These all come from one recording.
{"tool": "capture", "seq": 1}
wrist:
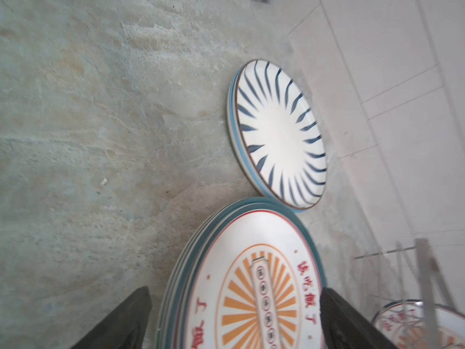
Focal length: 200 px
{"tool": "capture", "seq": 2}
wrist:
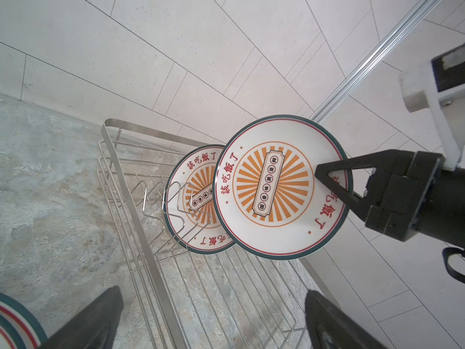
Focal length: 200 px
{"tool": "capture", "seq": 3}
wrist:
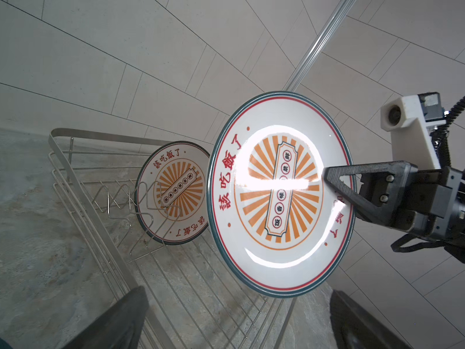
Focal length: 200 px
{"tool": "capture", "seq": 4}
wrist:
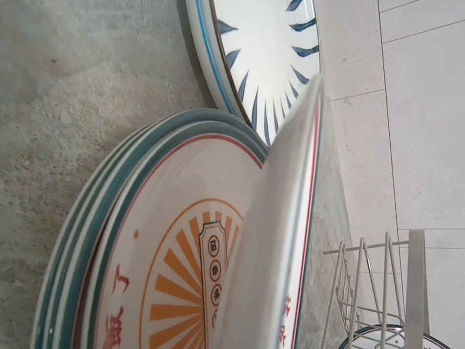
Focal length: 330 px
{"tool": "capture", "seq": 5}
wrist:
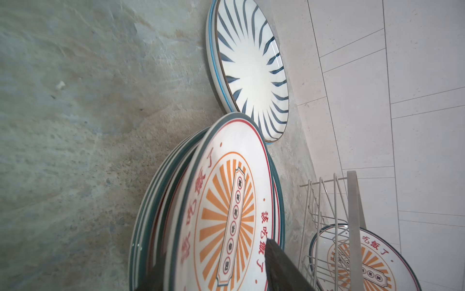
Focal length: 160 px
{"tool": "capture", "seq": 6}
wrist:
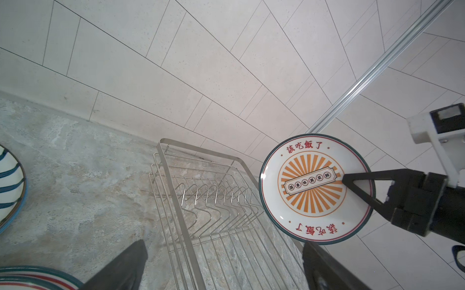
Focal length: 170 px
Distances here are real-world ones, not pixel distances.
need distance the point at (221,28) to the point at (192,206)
43.0 centimeters
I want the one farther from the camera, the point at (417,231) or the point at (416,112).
the point at (416,112)
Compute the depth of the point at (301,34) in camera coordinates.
52.5 centimeters
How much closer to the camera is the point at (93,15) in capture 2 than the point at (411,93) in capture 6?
30.8 centimeters
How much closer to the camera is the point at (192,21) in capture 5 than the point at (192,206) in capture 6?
23.1 centimeters
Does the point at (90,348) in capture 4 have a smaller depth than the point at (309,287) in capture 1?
yes
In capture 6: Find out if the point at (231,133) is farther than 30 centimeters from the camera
yes
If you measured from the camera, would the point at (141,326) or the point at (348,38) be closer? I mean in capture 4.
the point at (141,326)
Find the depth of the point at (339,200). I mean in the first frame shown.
40.3 centimeters
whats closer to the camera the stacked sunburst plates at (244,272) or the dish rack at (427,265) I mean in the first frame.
the stacked sunburst plates
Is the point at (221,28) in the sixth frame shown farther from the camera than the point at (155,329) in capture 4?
yes
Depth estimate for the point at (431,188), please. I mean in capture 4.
55.6 centimeters
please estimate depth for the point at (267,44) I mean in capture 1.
36.7 centimeters
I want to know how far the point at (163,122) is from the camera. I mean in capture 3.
60.5 centimeters
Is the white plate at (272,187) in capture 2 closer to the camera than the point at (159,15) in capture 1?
no
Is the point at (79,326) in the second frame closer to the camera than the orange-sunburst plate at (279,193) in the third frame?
yes
